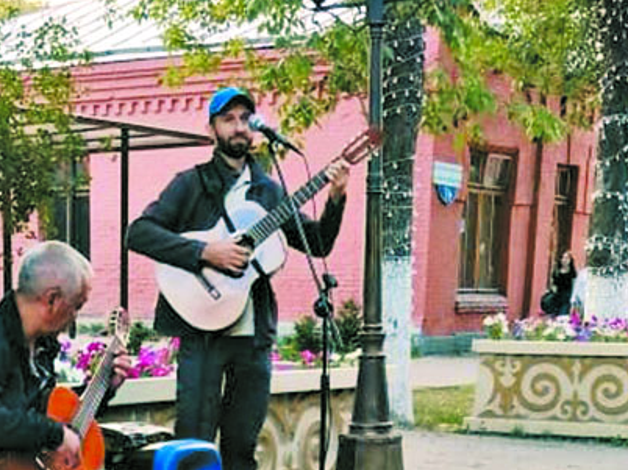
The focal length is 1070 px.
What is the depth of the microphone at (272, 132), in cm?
454.3
